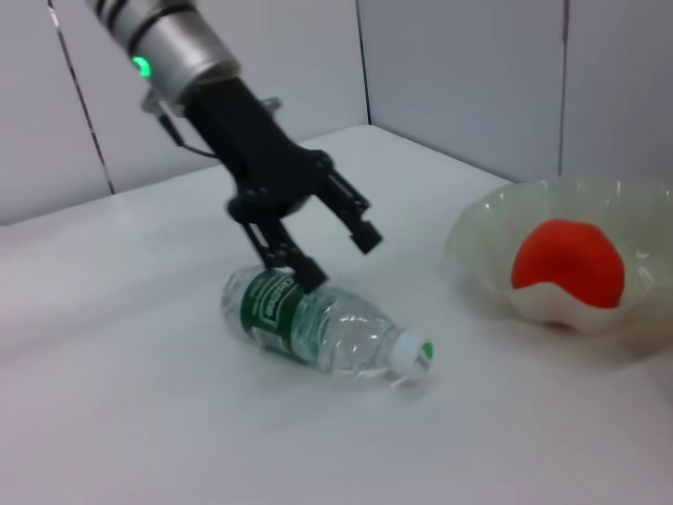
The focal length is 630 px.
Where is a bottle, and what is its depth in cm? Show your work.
Location: (328, 328)
Edge pixels: (313, 367), (339, 289)
Size in pixels = sqrt((339 - 313)^2 + (367 - 289)^2) = 82 px
True size ≈ 6.2 cm
Depth = focal length * true size / size in pixels = 630 * 6.2 / 82 = 47.6 cm
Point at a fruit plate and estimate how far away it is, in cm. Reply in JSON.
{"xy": [632, 213], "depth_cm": 56.6}
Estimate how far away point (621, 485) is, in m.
0.368
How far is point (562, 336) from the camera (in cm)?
49.4
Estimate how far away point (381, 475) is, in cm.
39.6
